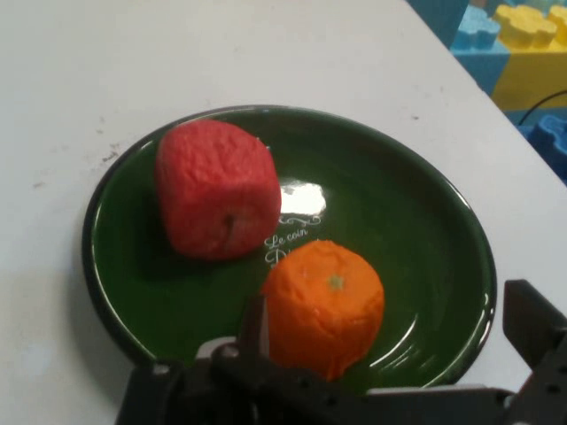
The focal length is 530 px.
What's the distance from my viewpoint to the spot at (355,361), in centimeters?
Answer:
27.4 centimeters
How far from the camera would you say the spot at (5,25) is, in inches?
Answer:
17.7 inches
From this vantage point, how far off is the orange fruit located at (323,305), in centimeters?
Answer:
24.5 centimeters
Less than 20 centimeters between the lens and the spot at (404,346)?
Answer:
Nope
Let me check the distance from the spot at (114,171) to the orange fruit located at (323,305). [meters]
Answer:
0.148 meters
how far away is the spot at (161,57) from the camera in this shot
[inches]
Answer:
17.8 inches
